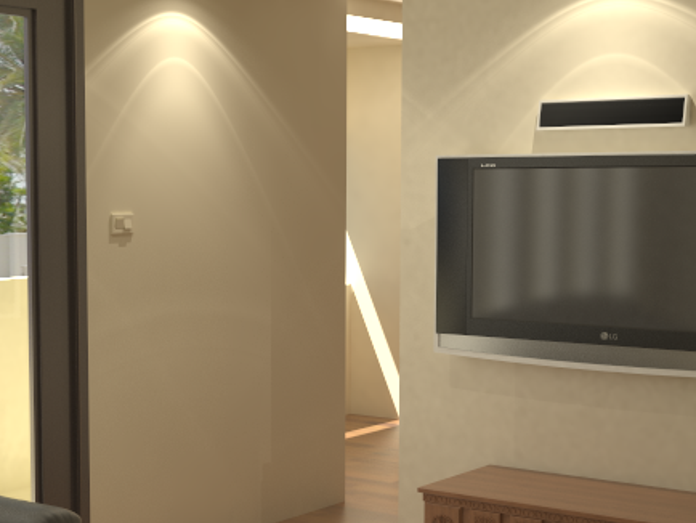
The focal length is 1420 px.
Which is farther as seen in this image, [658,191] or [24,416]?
[24,416]

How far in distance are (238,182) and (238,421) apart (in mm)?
1072

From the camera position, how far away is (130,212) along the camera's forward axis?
574 cm

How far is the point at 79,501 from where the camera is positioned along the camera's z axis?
5531mm

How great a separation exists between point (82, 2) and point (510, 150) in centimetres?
174

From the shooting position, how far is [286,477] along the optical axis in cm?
669

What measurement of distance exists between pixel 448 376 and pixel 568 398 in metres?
0.51

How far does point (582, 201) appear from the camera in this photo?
518cm

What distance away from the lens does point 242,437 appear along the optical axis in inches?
252

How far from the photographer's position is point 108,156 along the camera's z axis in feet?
18.4

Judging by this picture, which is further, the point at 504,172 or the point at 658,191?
the point at 504,172

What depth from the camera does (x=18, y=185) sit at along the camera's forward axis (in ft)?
17.4

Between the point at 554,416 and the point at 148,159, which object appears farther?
the point at 148,159

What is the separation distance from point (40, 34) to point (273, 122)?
146 centimetres

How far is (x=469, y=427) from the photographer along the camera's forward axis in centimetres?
561

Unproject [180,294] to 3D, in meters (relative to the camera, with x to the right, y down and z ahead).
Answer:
(-0.71, 0.14, 6.01)

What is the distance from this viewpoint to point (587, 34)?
5.27m

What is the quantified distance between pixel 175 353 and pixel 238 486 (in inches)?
30.5

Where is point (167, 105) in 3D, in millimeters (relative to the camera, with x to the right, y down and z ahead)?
(-752, -650, 5905)

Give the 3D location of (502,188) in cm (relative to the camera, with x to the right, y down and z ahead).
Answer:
(57, -27, 536)

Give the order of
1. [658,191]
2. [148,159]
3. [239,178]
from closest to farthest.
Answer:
[658,191] → [148,159] → [239,178]

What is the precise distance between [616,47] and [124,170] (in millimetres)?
1958

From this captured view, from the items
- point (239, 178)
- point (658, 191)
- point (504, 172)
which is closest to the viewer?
point (658, 191)
